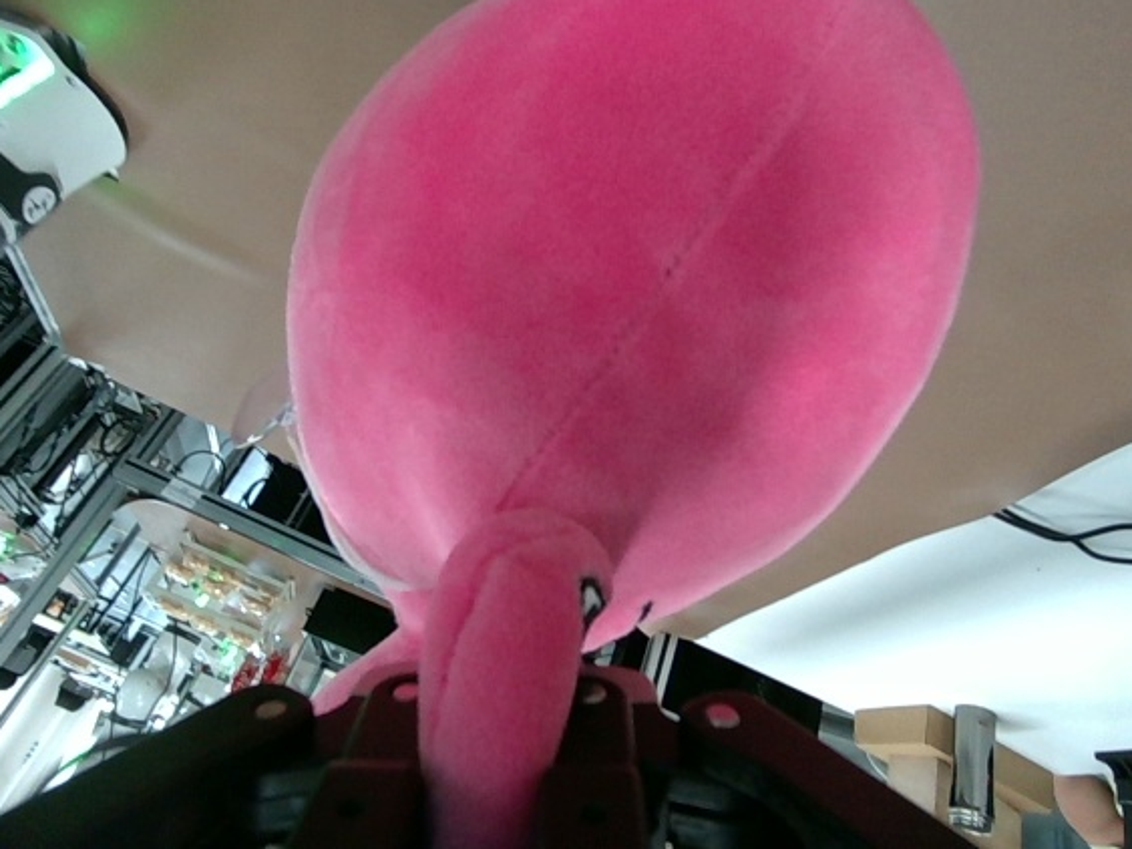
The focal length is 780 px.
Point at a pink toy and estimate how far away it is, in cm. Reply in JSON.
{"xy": [630, 256], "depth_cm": 13.5}
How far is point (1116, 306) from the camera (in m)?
0.545
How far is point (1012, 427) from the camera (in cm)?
68.4
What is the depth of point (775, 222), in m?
0.141
